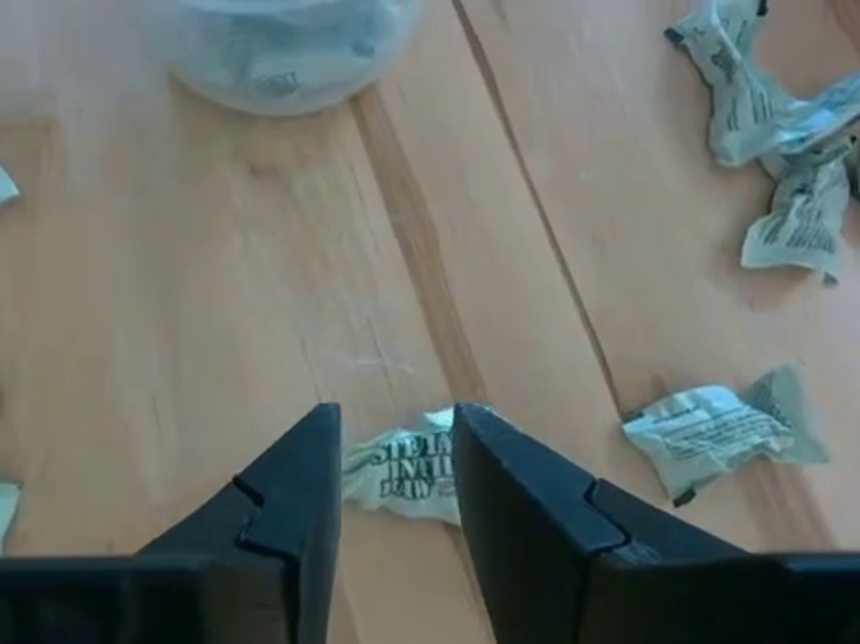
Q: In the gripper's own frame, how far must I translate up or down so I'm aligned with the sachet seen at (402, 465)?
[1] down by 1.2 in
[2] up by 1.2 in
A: 1
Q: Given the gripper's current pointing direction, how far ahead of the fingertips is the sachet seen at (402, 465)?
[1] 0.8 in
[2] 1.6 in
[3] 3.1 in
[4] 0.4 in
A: 2
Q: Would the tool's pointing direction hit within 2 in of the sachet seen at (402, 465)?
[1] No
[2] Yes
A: 2
